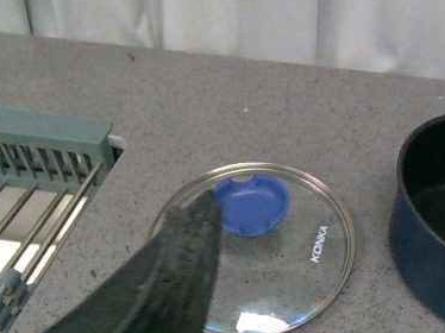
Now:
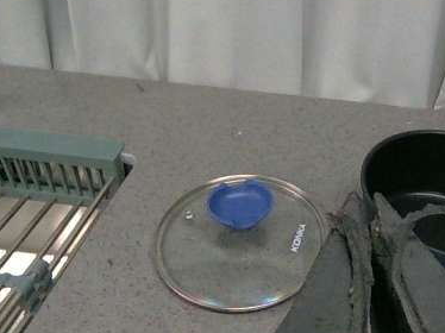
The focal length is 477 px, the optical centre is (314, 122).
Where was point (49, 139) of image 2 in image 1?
[25, 119]
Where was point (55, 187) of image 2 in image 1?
[35, 172]
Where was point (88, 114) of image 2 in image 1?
[71, 88]
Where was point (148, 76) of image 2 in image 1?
[140, 43]
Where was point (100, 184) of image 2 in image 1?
[86, 170]
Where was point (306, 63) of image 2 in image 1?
[321, 28]
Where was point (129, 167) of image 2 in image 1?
[118, 151]
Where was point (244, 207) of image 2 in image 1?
[254, 208]
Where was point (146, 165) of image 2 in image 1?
[138, 150]
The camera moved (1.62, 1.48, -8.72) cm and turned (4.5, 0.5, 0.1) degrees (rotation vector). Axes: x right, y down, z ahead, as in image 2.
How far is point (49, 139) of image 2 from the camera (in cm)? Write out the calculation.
Same point in image 1: (25, 119)
Lens distortion: small
With the camera's turn undone = (25, 119) rotated by (-4.5, -0.5, -0.1) degrees = (19, 157)
Shift in x = 19 - 49 = -30 px
Pixels from centre = 19 - 314 = -295 px
Depth = (focal length * move right - pixels from centre * move ahead) / shift = (477 * 1.62 - (-295) * (-8.72)) / (-30) = (772.74 - 2572.4) / (-30) = -1799.66 / (-30) = 60.0 cm
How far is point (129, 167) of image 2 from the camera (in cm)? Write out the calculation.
Same point in image 1: (118, 151)
Lens distortion: small
With the camera's turn undone = (118, 151) rotated by (-4.5, -0.5, -0.1) degrees = (112, 189)
Shift in y = 189 - 167 = 22 px
Pixels from centre = 189 - 122 = 67 px
Depth = (focal length * move down - pixels from centre * move ahead) / shift = (477 * 1.48 - 67 * (-8.72)) / 22 = (705.96 - (-584.24)) / 22 = 1290.2 / 22 = 58.6 cm
